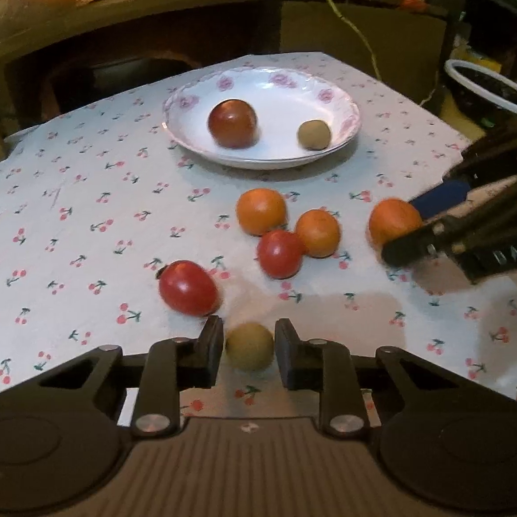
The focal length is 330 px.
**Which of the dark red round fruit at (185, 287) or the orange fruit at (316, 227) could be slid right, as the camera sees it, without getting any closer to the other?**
the orange fruit

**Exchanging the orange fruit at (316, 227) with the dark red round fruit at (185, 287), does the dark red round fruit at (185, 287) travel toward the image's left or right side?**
right

